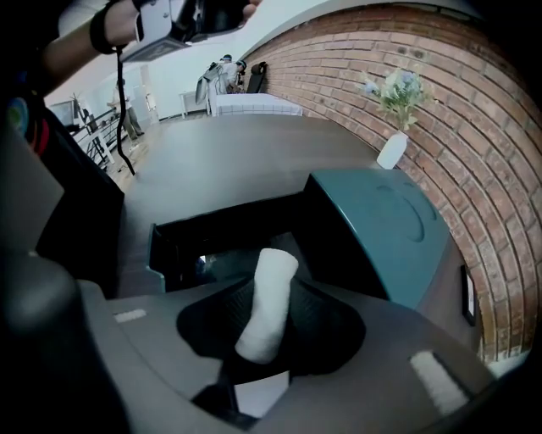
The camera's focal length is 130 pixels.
how far away is the open box at (168, 241) from the camera in this shot
Answer in cm. Not visible? Then just say "none".
10 centimetres
Which of the two, the point at (334, 128) or the white roll, is further from the camera? Not visible? Then just say "none".
The point at (334, 128)
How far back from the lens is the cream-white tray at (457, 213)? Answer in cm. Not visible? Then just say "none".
none
